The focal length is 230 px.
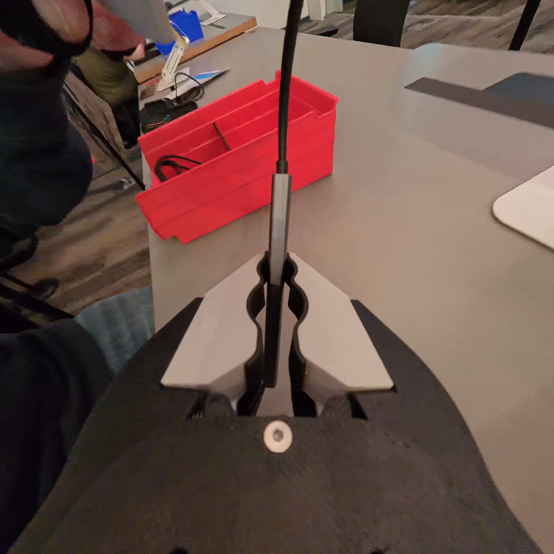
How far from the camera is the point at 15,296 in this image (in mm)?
579

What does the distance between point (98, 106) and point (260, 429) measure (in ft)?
7.630

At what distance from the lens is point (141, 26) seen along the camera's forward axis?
86mm

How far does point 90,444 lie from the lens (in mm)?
51

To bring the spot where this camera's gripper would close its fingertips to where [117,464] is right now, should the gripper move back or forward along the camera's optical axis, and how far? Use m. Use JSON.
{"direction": "back", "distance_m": 0.107}

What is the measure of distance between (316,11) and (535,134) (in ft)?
17.698

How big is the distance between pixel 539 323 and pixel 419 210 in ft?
0.522

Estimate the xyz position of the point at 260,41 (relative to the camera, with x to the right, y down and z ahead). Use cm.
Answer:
(-7.5, -110.2, 108.6)

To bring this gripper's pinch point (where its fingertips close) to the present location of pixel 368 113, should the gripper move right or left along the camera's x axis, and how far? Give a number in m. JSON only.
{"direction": "right", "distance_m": 0.176}

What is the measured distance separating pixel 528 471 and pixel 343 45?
40.70 inches

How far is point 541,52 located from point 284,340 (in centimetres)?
283.1

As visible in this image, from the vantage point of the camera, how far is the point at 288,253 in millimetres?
128

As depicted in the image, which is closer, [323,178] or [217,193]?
[217,193]

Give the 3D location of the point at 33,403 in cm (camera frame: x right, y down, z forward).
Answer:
(-23.2, 12.0, 22.1)

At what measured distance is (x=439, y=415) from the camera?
0.188 ft

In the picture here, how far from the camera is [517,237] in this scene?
235 millimetres

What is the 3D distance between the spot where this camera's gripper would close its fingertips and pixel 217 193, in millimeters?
214

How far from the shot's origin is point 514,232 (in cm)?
23.9

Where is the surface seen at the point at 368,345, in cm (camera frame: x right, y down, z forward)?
(3.0, 2.2, 7.5)

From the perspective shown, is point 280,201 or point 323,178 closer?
point 280,201

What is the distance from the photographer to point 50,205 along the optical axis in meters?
0.286

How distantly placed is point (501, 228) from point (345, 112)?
1.261 ft

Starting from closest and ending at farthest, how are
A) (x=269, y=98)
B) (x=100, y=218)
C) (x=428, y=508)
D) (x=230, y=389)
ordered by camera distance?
(x=428, y=508) < (x=230, y=389) < (x=269, y=98) < (x=100, y=218)

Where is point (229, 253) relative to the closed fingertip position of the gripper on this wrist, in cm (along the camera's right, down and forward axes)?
(-6.9, -2.0, 18.4)

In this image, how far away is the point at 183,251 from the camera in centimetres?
36.7

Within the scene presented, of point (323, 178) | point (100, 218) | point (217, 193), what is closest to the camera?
point (217, 193)

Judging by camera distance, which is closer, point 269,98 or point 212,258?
point 212,258
